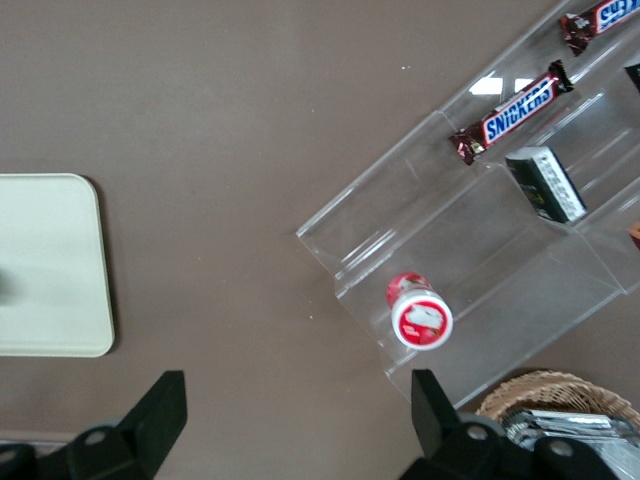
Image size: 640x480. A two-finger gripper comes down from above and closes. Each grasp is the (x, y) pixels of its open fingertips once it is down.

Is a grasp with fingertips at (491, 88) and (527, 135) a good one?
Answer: Yes

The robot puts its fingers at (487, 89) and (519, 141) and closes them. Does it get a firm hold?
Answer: No

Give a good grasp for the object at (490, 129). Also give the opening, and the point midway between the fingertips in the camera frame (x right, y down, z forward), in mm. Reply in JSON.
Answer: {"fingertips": [[476, 101], [532, 129]], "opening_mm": 76, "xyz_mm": [215, -150, 459]}

